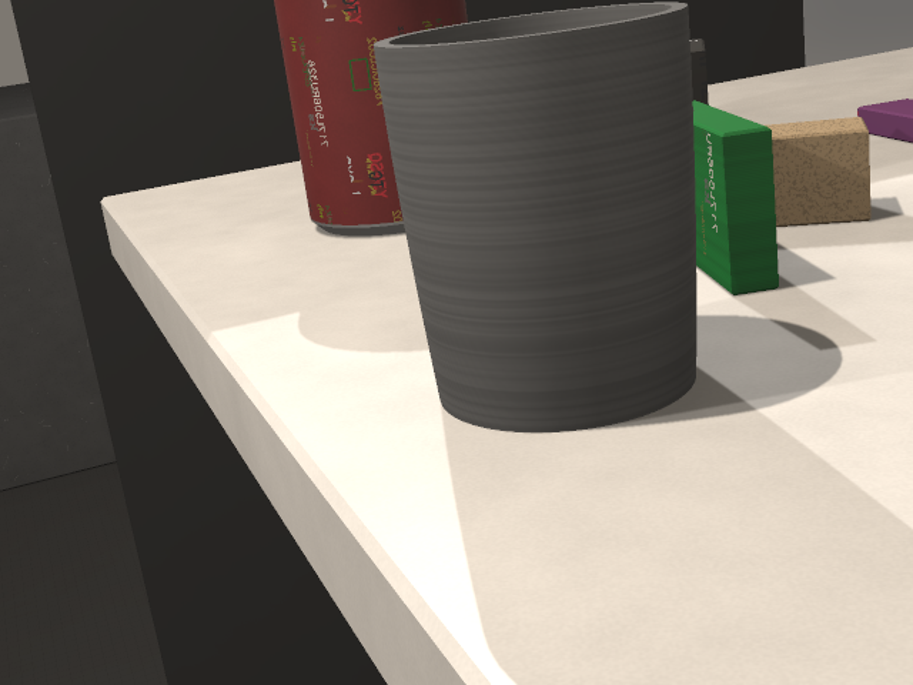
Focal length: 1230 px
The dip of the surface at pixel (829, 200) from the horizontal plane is 90°.
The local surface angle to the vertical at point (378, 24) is 0°.
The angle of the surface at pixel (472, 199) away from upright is 2°.
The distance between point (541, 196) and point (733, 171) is 3.7 inches.
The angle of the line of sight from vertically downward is 72°.
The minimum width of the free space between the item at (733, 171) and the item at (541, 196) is 1.4 inches.
